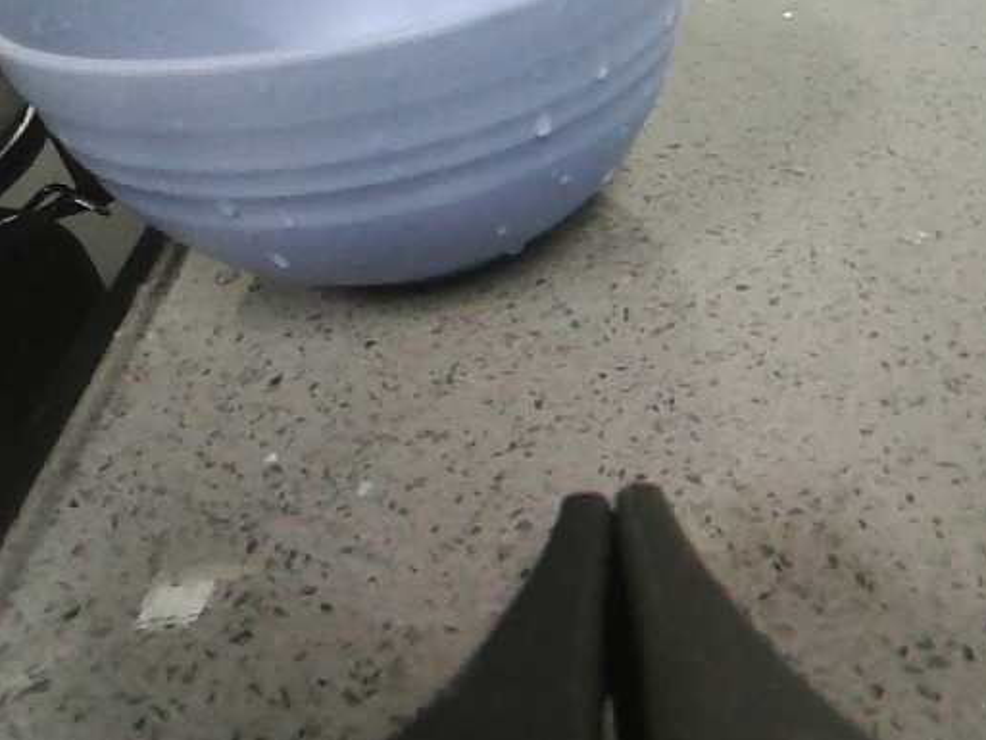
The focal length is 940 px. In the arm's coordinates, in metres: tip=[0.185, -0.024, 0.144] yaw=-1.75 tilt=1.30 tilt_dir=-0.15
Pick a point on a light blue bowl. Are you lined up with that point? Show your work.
Light blue bowl: pixel (346, 72)
Going straight down, the gripper lands at: (655, 698)
Error right in the picture ≈ -0.038 m
Error up in the picture ≈ 0.067 m
Picture right, in the arm's axes = (cos(yaw), sin(yaw)) = (cos(-1.75), sin(-1.75)) = (-0.178, -0.984)
Picture up, in the arm's axes = (-sin(yaw), cos(yaw)) = (0.984, -0.178)
Move = error right × picture right + error up × picture up = -0.038 × (-0.178, -0.984) + 0.067 × (0.984, -0.178) = (0.073, 0.025) m
Target = tip + move = (0.185, -0.024) + (0.073, 0.025) = (0.258, 0.001) m
Length of the move = √(0.073² + 0.025²) = 0.077 m
Lined up (within 0.02 m)? 0.077 ≥ 0.02, so no
